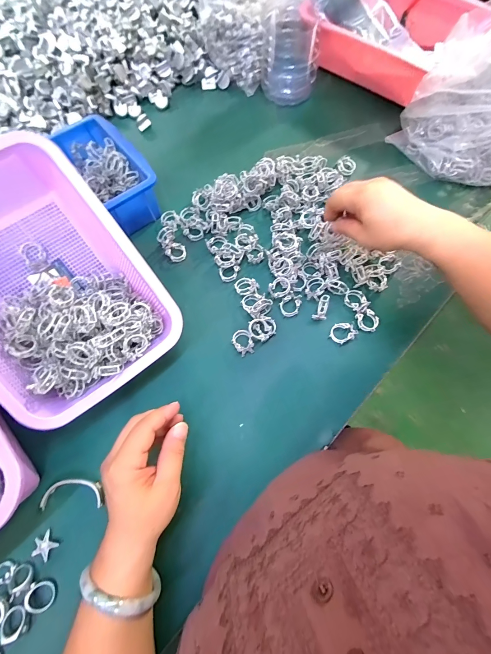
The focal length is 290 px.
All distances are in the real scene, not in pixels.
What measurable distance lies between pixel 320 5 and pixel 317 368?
625 millimetres

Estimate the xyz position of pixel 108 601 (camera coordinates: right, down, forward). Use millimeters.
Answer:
(-107, 215, 229)

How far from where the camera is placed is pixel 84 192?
31.0 cm

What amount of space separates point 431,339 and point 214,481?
1022 mm

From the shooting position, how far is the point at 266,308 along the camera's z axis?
1.289ft

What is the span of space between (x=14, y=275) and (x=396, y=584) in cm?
45.4

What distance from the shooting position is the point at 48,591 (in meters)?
0.282

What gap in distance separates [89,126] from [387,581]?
62.4 cm

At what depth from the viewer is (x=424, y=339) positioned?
42.17 inches

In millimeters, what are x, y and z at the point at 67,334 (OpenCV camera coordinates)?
(-194, 8, 321)

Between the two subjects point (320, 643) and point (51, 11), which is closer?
point (320, 643)

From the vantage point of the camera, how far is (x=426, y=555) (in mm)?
174

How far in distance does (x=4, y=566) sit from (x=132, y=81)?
0.739 meters

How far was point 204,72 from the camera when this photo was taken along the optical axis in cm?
56.2

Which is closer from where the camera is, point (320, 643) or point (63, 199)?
point (320, 643)

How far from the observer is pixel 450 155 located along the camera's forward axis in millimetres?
445

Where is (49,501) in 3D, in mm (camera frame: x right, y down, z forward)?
(-211, 187, 315)

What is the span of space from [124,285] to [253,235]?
7.42 inches

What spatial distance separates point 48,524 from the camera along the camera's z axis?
1.001 feet

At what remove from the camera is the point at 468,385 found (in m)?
1.010

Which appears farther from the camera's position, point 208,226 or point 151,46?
point 151,46

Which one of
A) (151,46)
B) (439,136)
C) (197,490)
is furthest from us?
(151,46)

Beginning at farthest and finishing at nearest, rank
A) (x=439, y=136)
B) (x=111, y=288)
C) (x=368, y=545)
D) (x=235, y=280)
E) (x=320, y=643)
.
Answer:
(x=439, y=136) > (x=235, y=280) > (x=111, y=288) > (x=368, y=545) > (x=320, y=643)
